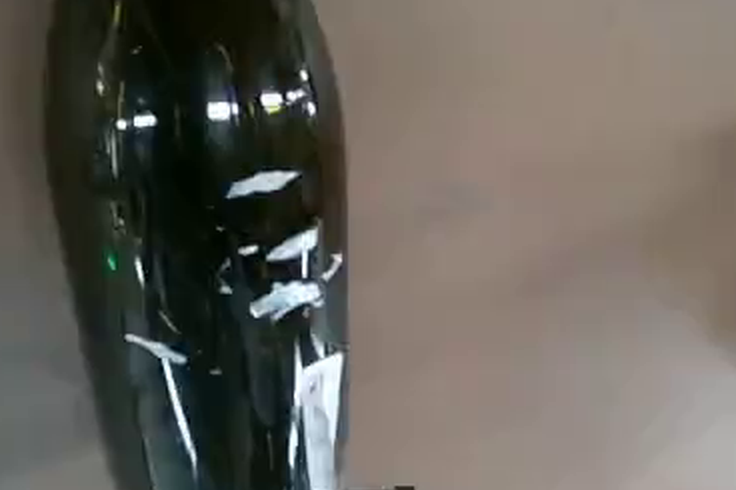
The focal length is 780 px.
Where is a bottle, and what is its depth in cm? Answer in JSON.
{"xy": [193, 113], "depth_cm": 18.8}
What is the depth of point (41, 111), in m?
0.24
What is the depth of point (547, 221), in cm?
35.4
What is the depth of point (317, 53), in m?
0.21
